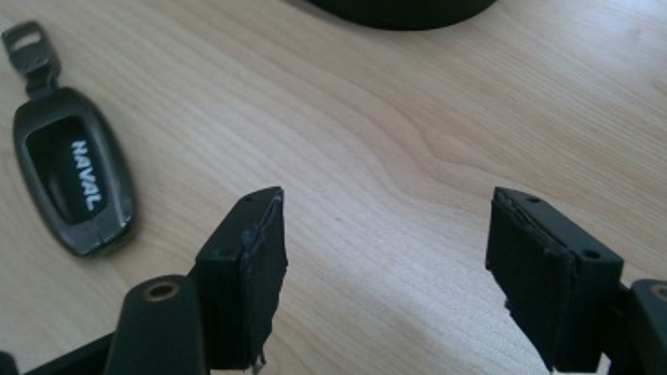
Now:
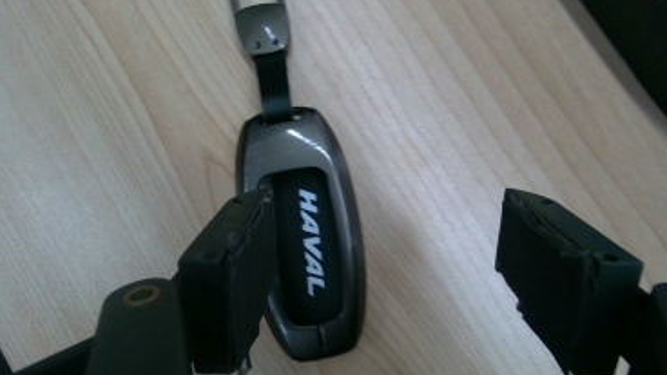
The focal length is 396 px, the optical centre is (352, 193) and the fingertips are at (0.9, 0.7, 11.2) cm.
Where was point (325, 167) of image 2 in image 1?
[80, 118]
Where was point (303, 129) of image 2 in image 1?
[60, 99]
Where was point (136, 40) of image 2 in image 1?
out of view
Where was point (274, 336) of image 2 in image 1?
[60, 244]
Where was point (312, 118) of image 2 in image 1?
[69, 92]
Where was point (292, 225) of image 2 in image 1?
[69, 168]
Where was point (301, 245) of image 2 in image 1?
[78, 178]
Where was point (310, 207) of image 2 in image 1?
[81, 150]
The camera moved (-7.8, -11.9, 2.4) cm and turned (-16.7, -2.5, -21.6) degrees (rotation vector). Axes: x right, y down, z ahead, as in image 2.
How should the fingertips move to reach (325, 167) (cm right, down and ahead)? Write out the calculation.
Match in image 1: (80, 118)
Lens distortion: small
With the camera's turn undone = (80, 118) rotated by (16.7, 2.5, 21.6) degrees = (142, -114)
Disparity in y = -114 - 167 = -281 px
Pixels from centre = -114 - 193 = -307 px
Depth = (focal length * move down - pixels from centre * move ahead) / disparity = (396 * (-11.9) - (-307) * 2.4) / (-281) = (-4712.4 - (-736.8)) / (-281) = -3975.6 / (-281) = 14.1 cm
Right of the camera = (x - centre x) * depth / focal length = (325 - 352) * 14.1 / 396 = -1.0 cm
Down from the camera = (y - centre y) * depth / focal length = (167 - 193) * 14.1 / 396 = -0.9 cm
From the fingertips = (right, down, depth) - fingertips = (-1.0, -0.9, 14.1) - (0.9, 0.7, 11.2) = (-1.9, -1.6, 2.9) cm
Is that point where the fingertips would close? no
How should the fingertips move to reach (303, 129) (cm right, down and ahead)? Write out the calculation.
Match in image 1: (60, 99)
Lens distortion: small
With the camera's turn undone = (60, 99) rotated by (16.7, 2.5, 21.6) degrees = (125, -147)
Disparity in y = -147 - 129 = -276 px
Pixels from centre = -147 - 193 = -340 px
Depth = (focal length * move down - pixels from centre * move ahead) / disparity = (396 * (-11.9) - (-340) * 2.4) / (-276) = (-4712.4 - (-816)) / (-276) = -3896.4 / (-276) = 14.1 cm
Right of the camera = (x - centre x) * depth / focal length = (303 - 352) * 14.1 / 396 = -1.7 cm
Down from the camera = (y - centre y) * depth / focal length = (129 - 193) * 14.1 / 396 = -2.3 cm
From the fingertips = (right, down, depth) - fingertips = (-1.7, -2.3, 14.1) - (0.9, 0.7, 11.2) = (-2.6, -3.0, 2.9) cm
Is that point where the fingertips would close? no
